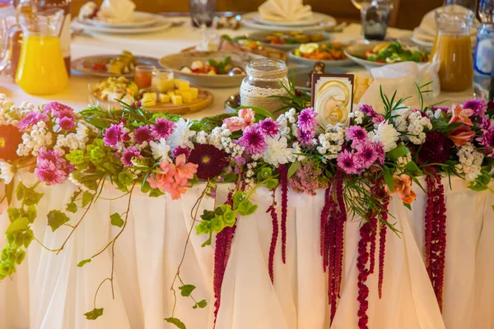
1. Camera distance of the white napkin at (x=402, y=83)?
2.16 m
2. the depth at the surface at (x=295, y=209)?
1.97 m
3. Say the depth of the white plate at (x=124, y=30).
3.05 m
